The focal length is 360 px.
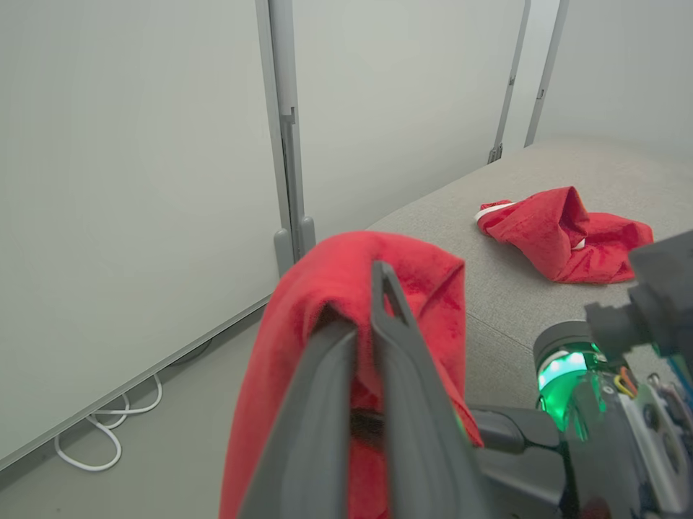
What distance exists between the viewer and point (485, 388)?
43.3 cm

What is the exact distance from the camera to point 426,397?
62 millimetres

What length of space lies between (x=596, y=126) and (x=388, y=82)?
2.816 feet

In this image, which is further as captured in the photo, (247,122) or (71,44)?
(247,122)

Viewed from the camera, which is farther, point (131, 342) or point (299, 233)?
point (299, 233)

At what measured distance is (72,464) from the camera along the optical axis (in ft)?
2.119

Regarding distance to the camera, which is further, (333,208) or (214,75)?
(333,208)

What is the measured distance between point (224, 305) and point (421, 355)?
786 mm

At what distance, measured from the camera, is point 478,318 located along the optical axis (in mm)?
442

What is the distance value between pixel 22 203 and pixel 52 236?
57 mm

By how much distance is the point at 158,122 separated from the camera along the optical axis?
558 millimetres

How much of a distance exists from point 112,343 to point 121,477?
0.231m

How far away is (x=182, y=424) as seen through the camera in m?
0.707

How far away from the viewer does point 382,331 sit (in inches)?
3.04

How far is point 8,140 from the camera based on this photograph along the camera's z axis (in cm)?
44.1

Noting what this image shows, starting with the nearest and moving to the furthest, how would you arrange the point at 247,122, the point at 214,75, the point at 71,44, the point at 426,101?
the point at 71,44 < the point at 214,75 < the point at 247,122 < the point at 426,101

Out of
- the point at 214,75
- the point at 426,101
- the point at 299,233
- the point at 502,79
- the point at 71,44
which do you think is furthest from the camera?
the point at 502,79

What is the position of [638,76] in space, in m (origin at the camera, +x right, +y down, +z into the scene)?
(0.953, -0.599, 1.032)

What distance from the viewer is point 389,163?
3.407 feet

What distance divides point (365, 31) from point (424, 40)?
9.28 inches

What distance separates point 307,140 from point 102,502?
76.3 centimetres

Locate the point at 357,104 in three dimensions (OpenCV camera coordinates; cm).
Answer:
(2.9, -37.8, 84.7)

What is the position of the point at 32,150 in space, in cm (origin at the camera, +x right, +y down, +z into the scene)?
(-40.4, -14.1, 46.3)
